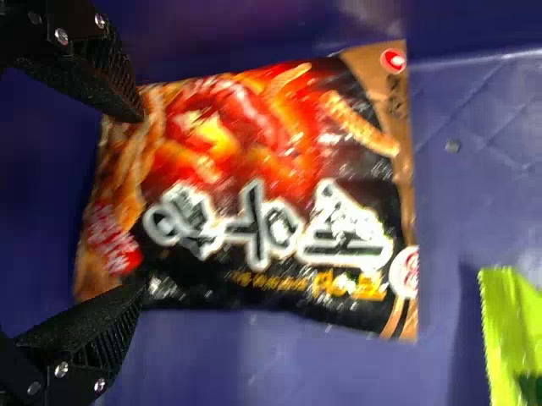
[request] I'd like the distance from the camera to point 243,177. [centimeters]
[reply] About 18.2 centimeters.
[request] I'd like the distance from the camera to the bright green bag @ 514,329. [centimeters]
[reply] About 15.5 centimeters.
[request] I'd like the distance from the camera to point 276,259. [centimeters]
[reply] About 17.7 centimeters.
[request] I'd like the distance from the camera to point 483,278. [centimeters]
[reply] About 17.3 centimeters.
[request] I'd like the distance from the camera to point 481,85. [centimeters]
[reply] About 20.0 centimeters.
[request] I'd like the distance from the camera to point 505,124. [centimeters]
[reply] About 19.3 centimeters.
